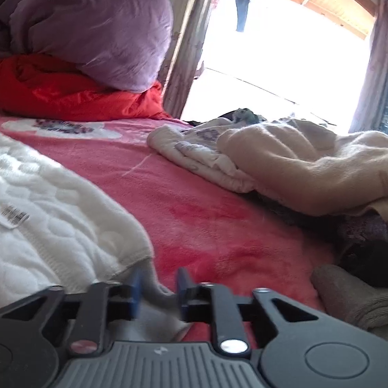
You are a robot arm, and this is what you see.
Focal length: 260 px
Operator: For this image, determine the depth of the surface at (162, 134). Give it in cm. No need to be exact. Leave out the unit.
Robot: 47
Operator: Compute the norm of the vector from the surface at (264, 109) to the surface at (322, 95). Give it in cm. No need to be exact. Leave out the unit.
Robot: 86
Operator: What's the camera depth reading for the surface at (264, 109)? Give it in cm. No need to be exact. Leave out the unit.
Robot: 320
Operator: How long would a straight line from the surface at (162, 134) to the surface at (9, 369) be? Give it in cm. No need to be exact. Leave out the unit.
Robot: 46
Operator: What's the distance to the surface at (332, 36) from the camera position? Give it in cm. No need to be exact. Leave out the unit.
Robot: 253
